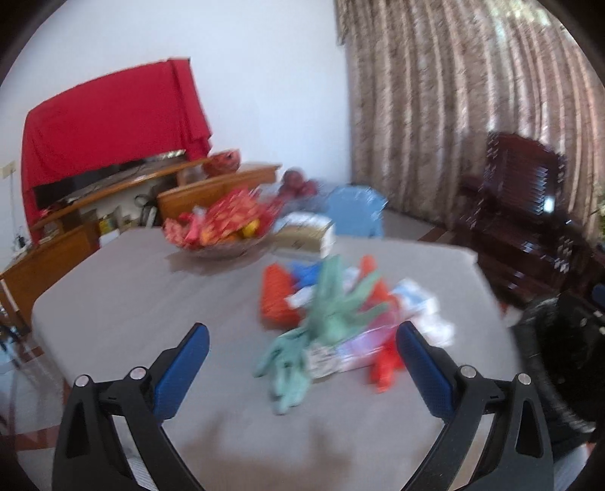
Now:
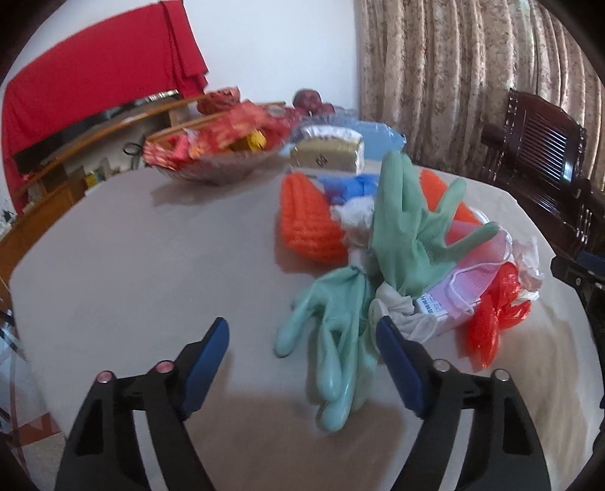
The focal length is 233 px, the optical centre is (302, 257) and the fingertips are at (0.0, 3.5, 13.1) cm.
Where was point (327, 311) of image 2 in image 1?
[282, 353]
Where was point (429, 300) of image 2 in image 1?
[341, 348]
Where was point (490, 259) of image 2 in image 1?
[390, 322]
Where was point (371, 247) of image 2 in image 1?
[309, 318]
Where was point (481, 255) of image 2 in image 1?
[385, 320]
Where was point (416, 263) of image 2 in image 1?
[331, 327]
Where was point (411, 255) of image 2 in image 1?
[329, 323]
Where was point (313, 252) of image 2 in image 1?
[280, 319]
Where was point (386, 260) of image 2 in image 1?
[316, 326]
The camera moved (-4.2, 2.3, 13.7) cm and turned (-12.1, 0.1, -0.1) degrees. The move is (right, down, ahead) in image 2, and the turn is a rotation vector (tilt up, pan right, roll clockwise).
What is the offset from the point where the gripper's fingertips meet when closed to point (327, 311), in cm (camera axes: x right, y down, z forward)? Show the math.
Same point in image 1: (282, 353)
Lens distortion: too large to triangulate
Depth ≈ 15.7 cm
Right of the camera = (x − centre x) × depth ÷ focal length = (327 − 302) × 15.7 ÷ 233 = 1.7 cm
Down from the camera = (y − centre y) × depth ÷ focal length = (311 − 257) × 15.7 ÷ 233 = 3.6 cm
From the fingertips = (right, down, depth) − fingertips = (1.7, 3.6, 15.7) − (0.0, 3.5, 13.1) = (1.7, 0.1, 2.6) cm
If I closed now, would that point be between the fingertips? no
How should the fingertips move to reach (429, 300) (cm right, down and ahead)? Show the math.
Same point in image 1: (341, 348)
Lens distortion: too large to triangulate
Depth ≈ 14.4 cm
Right of the camera ≈ 8.9 cm
Down from the camera ≈ 3.0 cm
From the fingertips = (right, down, depth) − fingertips = (8.9, 3.0, 14.4) − (0.0, 3.5, 13.1) = (8.9, -0.5, 1.3) cm
If I closed now, would that point be between the fingertips? no
